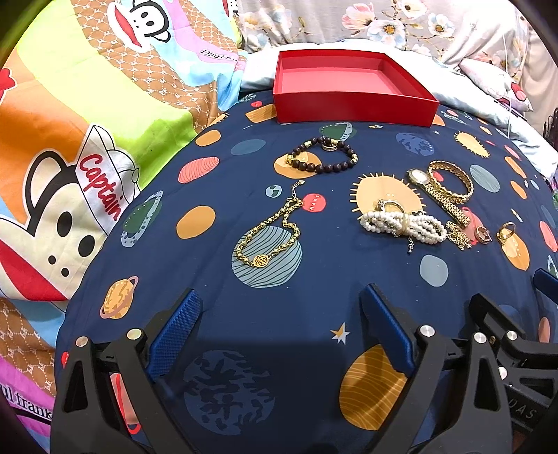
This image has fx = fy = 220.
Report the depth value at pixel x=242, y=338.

around 10.6 cm

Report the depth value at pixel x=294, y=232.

around 14.8 cm

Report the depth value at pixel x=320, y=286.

around 12.2 cm

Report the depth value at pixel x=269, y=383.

around 8.9 cm

